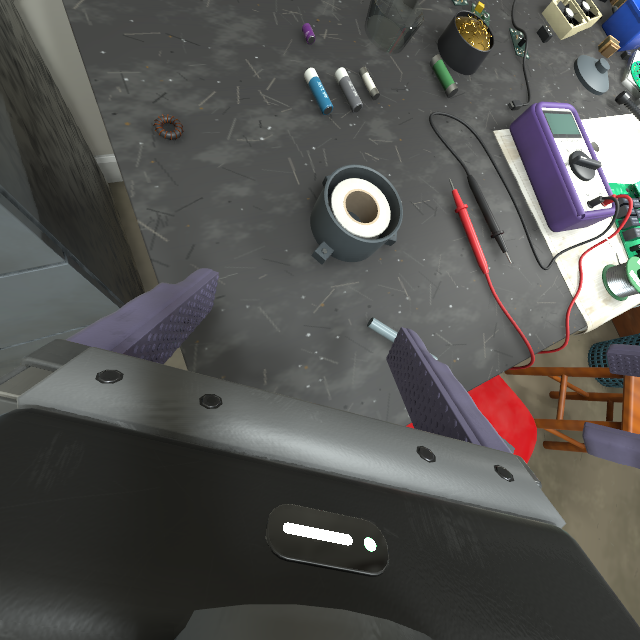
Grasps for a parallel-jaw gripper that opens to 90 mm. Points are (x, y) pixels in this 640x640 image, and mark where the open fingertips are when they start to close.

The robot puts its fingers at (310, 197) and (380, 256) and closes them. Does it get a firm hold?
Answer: Yes

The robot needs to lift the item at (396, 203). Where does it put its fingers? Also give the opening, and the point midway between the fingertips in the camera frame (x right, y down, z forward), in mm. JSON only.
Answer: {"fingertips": [[315, 191], [385, 248]], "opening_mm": 90, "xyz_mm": [31, -100, 311]}

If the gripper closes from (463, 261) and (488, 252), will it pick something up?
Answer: Yes

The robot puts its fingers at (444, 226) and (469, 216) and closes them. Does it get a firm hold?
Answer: No

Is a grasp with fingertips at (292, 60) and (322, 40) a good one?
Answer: No

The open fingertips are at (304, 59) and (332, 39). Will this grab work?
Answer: No

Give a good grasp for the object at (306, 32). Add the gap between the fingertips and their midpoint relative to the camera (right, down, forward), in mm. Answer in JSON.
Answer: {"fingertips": [[294, 35], [319, 35]], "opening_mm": 33, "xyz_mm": [-15, -338, 366]}

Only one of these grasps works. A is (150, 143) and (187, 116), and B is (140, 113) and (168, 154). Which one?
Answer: A

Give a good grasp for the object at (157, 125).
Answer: [[137, 137], [197, 121]]

